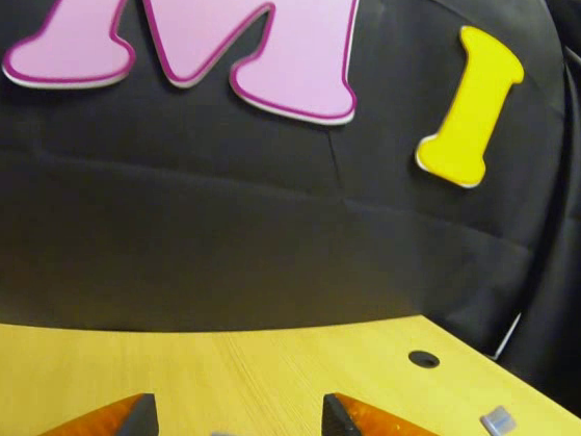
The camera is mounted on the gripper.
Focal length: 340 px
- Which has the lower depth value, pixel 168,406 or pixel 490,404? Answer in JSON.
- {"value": "pixel 168,406"}
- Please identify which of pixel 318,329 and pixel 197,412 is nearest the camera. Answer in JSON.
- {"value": "pixel 197,412"}
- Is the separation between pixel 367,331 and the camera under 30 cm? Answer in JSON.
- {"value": false}
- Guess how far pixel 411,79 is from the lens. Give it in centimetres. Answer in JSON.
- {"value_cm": 39.2}
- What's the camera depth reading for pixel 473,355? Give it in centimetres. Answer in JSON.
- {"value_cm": 47.2}
